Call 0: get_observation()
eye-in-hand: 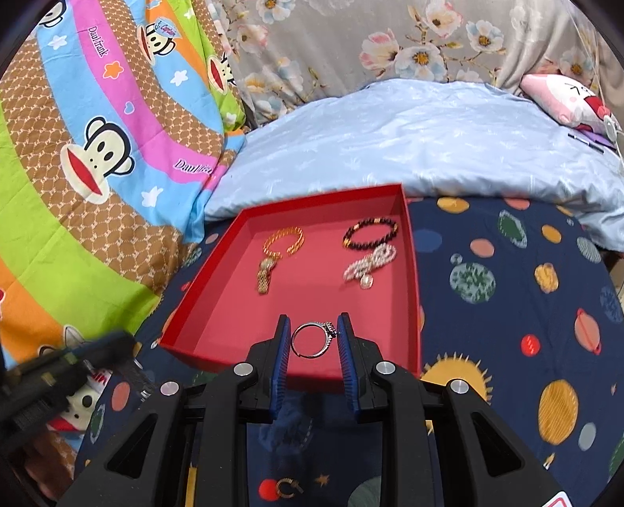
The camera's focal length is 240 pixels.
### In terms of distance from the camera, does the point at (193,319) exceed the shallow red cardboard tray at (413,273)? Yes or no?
Yes

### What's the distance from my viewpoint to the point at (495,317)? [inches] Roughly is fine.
7 inches

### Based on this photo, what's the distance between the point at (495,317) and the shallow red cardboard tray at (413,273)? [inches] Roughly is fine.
4 inches

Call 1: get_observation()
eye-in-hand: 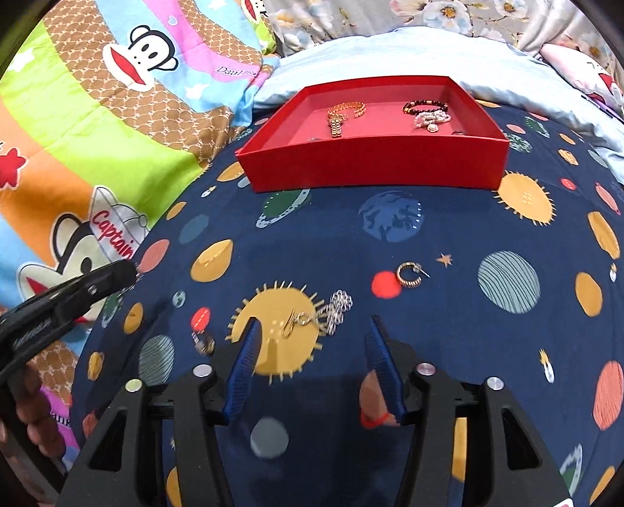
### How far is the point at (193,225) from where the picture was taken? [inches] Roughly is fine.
10 inches

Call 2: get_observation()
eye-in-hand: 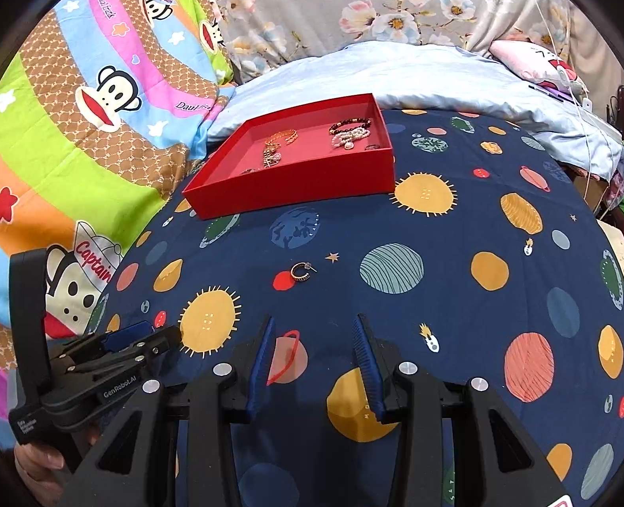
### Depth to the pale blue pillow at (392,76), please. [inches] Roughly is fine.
19 inches

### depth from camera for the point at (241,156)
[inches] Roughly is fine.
15 inches

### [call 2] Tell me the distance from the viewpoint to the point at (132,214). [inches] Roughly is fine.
13 inches

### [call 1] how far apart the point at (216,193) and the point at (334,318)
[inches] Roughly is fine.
9 inches

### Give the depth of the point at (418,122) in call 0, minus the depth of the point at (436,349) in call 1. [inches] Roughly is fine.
15 inches

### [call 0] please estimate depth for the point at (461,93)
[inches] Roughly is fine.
26 inches

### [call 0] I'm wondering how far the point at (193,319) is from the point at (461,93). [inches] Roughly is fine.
41 inches

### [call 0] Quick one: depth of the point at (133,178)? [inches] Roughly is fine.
17 inches

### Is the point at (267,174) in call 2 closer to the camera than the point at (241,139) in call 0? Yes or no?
Yes

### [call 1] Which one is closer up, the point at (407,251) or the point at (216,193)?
The point at (407,251)

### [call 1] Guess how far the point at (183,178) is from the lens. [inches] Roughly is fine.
13 inches

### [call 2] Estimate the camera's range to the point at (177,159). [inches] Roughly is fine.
17 inches

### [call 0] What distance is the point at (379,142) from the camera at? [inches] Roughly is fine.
18 inches

